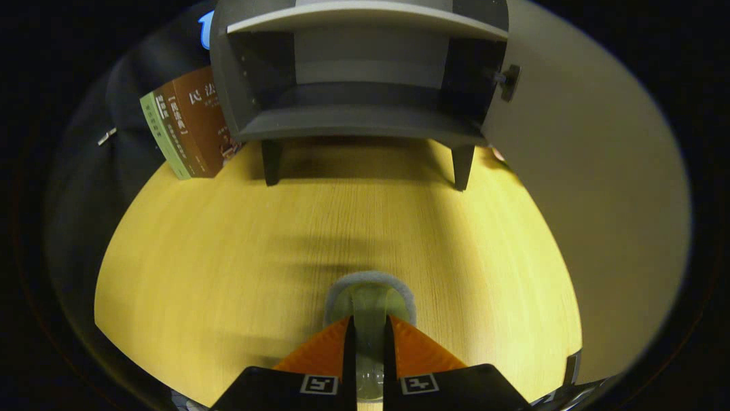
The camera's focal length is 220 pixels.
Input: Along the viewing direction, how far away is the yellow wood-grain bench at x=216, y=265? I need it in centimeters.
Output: 25.0cm
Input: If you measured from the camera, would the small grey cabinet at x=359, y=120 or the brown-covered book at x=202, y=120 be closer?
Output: the small grey cabinet
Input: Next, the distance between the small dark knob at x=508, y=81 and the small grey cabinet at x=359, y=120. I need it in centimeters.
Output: 19.6cm
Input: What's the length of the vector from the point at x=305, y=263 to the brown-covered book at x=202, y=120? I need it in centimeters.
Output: 38.4cm
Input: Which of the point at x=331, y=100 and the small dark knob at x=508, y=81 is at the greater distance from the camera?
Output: the point at x=331, y=100
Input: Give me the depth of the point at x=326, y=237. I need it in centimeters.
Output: 28.2cm
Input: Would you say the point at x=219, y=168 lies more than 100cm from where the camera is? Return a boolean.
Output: false
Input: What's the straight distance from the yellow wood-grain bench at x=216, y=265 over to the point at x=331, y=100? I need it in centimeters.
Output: 34.5cm
